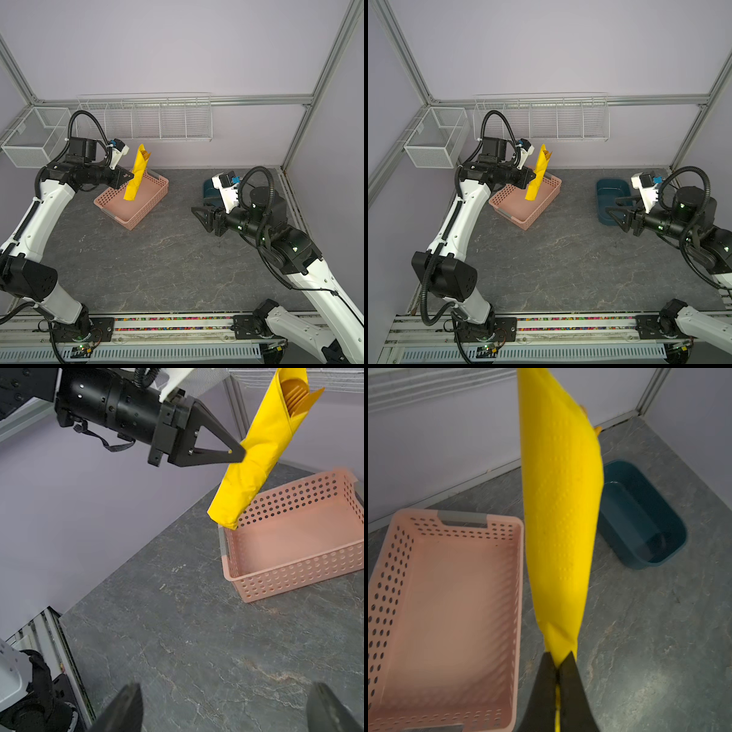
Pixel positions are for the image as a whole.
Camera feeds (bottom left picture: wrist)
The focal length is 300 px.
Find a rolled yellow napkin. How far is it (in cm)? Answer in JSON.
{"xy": [267, 428], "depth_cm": 34.4}
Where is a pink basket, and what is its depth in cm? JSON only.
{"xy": [305, 561], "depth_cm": 51.7}
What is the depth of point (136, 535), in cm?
83.8
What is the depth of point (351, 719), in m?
0.077
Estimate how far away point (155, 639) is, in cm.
59.9
